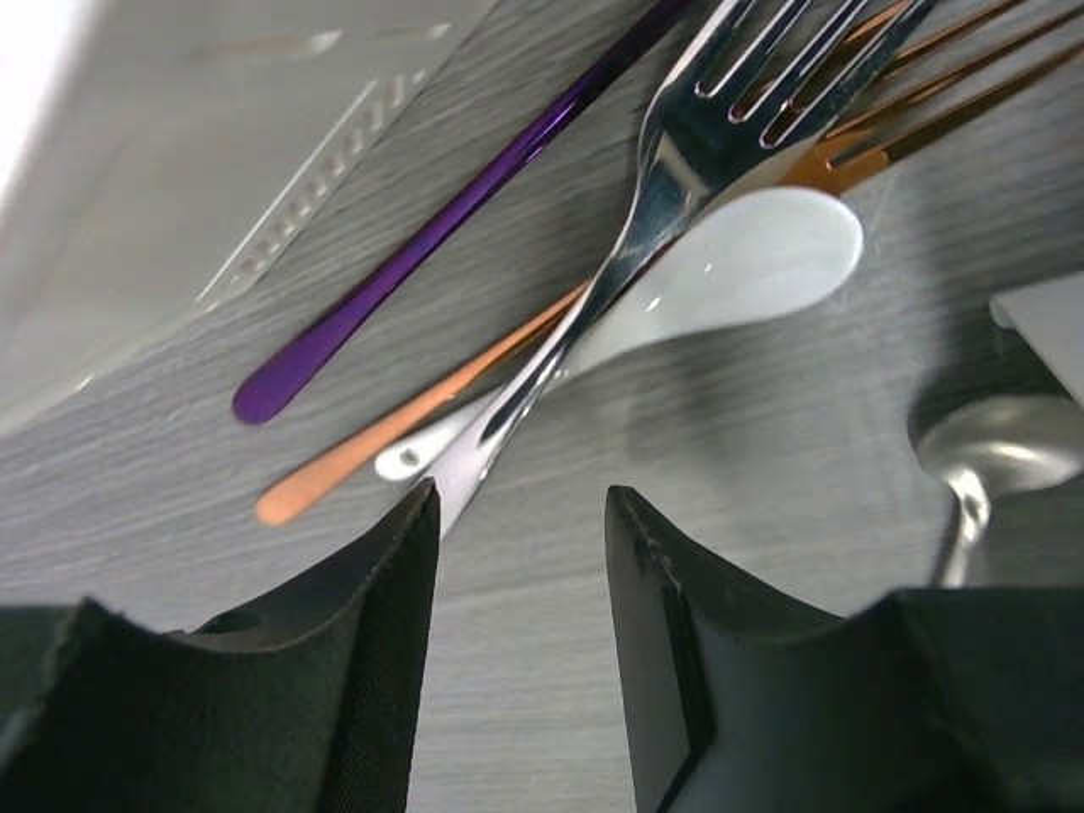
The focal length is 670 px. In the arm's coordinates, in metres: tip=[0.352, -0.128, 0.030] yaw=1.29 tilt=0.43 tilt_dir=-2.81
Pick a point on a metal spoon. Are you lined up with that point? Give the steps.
Metal spoon: at (1006, 444)
Going straight down, the gripper lands at: (546, 450)
Offset right in the image ~ 0.092 m
Offset up in the image ~ 0.023 m
Image right, in the arm's axes = (cos(yaw), sin(yaw)) = (cos(1.29), sin(1.29)) = (0.277, 0.961)
Image up, in the arm's axes = (-sin(yaw), cos(yaw)) = (-0.961, 0.277)
Move = offset right * image right + offset up * image up = 0.092 * (0.277, 0.961) + 0.023 * (-0.961, 0.277) = (0.003, 0.095) m
Target = tip + move = (0.352, -0.128) + (0.003, 0.095) = (0.355, -0.033) m
Distance to move = sqrt(0.003**2 + 0.095**2) = 0.095 m
Lined up (within 0.02 m)? 0.095 >= 0.02, so no
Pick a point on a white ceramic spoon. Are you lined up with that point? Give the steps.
White ceramic spoon: at (773, 253)
Going straight down, the gripper lands at: (546, 450)
Offset right in the image ~ 0.043 m
Offset up in the image ~ 0.057 m
Image right, in the arm's axes = (cos(yaw), sin(yaw)) = (cos(1.29), sin(1.29)) = (0.277, 0.961)
Image up, in the arm's axes = (-sin(yaw), cos(yaw)) = (-0.961, 0.277)
Move = offset right * image right + offset up * image up = 0.043 * (0.277, 0.961) + 0.057 * (-0.961, 0.277) = (-0.043, 0.057) m
Target = tip + move = (0.352, -0.128) + (-0.043, 0.057) = (0.309, -0.071) m
Distance to move = sqrt((-0.043)**2 + 0.057**2) = 0.071 m
Lined up (within 0.02 m)? 0.071 >= 0.02, so no
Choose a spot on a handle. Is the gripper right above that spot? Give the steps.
Handle: at (307, 486)
Going straight down, the gripper lands at: (546, 450)
Offset right in the image ~ -0.070 m
Offset up in the image ~ -0.024 m
Image right, in the arm's axes = (cos(yaw), sin(yaw)) = (cos(1.29), sin(1.29)) = (0.277, 0.961)
Image up, in the arm's axes = (-sin(yaw), cos(yaw)) = (-0.961, 0.277)
Move = offset right * image right + offset up * image up = -0.070 * (0.277, 0.961) + (-0.024) * (-0.961, 0.277) = (0.004, -0.074) m
Target = tip + move = (0.352, -0.128) + (0.004, -0.074) = (0.356, -0.202) m
Distance to move = sqrt(0.004**2 + (-0.074)**2) = 0.074 m
Lined up (within 0.02 m)? 0.074 >= 0.02, so no
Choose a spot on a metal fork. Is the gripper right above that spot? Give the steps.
Metal fork: at (698, 148)
Going straight down, the gripper lands at: (546, 450)
Offset right in the image ~ 0.028 m
Offset up in the image ~ 0.072 m
Image right, in the arm's axes = (cos(yaw), sin(yaw)) = (cos(1.29), sin(1.29)) = (0.277, 0.961)
Image up, in the arm's axes = (-sin(yaw), cos(yaw)) = (-0.961, 0.277)
Move = offset right * image right + offset up * image up = 0.028 * (0.277, 0.961) + 0.072 * (-0.961, 0.277) = (-0.061, 0.047) m
Target = tip + move = (0.352, -0.128) + (-0.061, 0.047) = (0.291, -0.081) m
Distance to move = sqrt((-0.061)**2 + 0.047**2) = 0.077 m
Lined up (within 0.02 m)? 0.077 >= 0.02, so no
